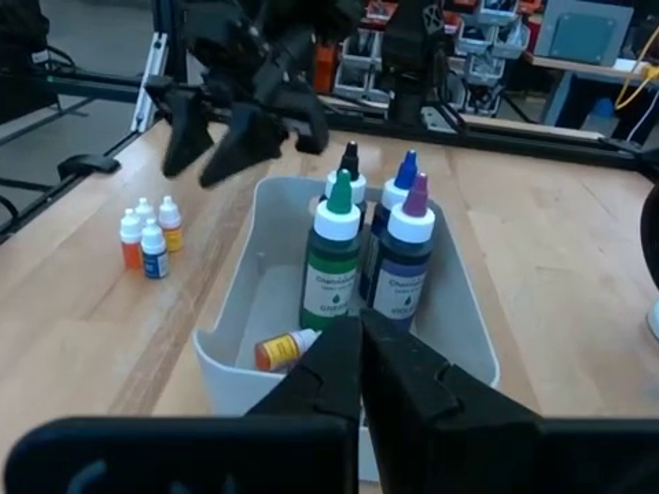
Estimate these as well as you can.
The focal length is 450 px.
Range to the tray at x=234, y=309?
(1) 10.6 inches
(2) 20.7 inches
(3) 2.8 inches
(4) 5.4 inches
(1)
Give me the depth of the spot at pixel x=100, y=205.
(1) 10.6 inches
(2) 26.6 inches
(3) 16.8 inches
(3)
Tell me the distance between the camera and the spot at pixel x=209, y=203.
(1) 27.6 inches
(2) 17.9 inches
(2)
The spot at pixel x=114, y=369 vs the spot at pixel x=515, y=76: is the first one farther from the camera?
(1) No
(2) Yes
(1)
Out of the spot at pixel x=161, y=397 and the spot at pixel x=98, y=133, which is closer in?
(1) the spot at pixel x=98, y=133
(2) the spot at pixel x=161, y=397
(2)
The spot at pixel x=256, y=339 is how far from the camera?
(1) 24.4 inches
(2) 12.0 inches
(2)
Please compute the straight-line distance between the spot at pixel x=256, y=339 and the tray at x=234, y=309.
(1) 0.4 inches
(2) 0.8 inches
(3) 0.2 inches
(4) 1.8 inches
(4)
